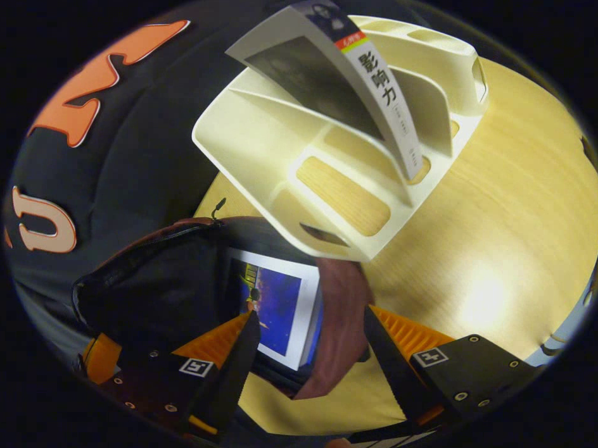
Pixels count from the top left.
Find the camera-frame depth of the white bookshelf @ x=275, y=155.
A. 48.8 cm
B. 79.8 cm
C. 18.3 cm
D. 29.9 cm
D. 29.9 cm
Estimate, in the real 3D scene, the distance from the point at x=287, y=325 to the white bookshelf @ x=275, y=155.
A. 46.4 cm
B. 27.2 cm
B. 27.2 cm
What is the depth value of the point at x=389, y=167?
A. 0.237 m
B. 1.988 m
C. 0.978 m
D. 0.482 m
A. 0.237 m
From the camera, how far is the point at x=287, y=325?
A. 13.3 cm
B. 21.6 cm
B. 21.6 cm
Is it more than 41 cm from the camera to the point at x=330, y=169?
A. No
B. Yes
A. No
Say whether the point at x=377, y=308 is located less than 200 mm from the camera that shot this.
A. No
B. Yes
B. Yes
